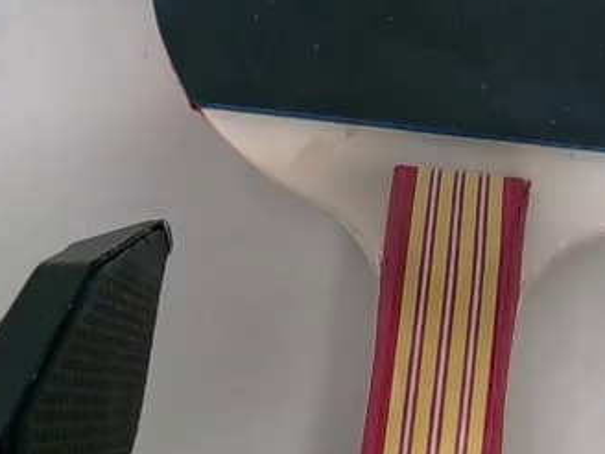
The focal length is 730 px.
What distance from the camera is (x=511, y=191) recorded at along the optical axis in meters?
0.13

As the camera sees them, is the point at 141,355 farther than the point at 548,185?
No

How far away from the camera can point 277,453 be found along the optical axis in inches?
6.17

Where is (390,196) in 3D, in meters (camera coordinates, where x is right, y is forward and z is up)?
(0.018, 0.150, 0.006)

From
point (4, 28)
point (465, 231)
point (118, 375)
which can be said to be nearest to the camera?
point (118, 375)

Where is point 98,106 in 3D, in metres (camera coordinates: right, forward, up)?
(-0.048, 0.170, 0.028)

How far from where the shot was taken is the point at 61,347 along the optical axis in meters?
0.07

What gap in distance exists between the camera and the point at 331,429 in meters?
0.16

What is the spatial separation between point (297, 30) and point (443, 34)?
3.2 cm

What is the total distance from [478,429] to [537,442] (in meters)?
0.02

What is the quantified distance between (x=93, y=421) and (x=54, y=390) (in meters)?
0.01

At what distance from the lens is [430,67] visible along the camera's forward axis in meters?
0.14

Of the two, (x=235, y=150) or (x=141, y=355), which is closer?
(x=141, y=355)

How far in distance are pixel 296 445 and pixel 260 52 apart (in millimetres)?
84

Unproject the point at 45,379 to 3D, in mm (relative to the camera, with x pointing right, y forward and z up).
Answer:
(-23, 65, -13)

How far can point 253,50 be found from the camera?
0.16 m

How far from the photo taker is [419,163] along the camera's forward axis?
0.14 metres

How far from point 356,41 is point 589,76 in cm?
4.5

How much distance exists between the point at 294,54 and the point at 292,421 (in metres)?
0.08

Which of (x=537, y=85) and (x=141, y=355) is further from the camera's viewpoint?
(x=537, y=85)

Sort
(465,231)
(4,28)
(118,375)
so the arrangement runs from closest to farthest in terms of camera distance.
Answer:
(118,375)
(465,231)
(4,28)

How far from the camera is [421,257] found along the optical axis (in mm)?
134

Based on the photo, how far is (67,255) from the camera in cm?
8.5
